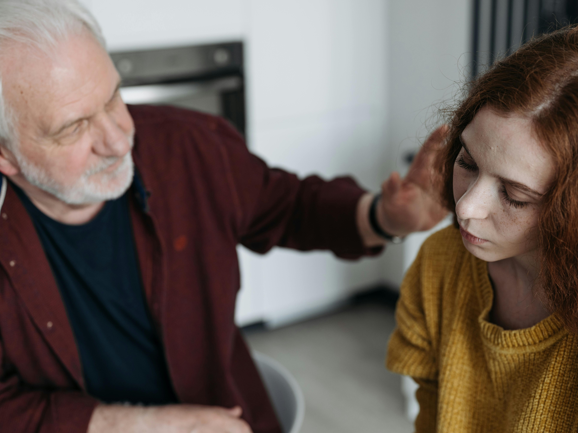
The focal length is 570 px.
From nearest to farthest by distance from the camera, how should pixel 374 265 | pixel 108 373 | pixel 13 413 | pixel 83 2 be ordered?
pixel 13 413 → pixel 108 373 → pixel 83 2 → pixel 374 265

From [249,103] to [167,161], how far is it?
3.76 ft

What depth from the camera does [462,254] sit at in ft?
2.74

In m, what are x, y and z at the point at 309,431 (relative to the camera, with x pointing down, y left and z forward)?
(0.75, -0.07, 1.99)

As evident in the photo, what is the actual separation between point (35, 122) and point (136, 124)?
26 cm

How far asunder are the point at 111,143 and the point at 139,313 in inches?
14.4

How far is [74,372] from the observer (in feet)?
3.69

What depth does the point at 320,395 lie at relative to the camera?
7.15 ft

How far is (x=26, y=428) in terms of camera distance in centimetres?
100

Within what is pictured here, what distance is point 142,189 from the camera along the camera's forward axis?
45.8 inches

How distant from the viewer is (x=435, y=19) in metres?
2.29

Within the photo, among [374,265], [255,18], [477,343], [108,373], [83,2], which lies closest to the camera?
[477,343]

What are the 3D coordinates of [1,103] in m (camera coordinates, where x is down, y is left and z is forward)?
(-0.20, 0.50, 1.00)

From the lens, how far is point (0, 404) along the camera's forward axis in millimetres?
1020

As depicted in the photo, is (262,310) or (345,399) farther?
(262,310)

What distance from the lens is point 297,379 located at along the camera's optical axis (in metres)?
2.29

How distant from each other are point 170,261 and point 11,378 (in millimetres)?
368

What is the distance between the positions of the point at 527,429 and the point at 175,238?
76 centimetres

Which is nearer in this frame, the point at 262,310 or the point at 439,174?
the point at 439,174

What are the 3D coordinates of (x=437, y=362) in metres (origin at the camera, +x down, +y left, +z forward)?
(0.22, -0.22, 0.87)

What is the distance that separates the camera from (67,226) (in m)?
1.16

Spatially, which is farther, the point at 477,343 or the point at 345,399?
the point at 345,399

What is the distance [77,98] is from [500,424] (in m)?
0.84
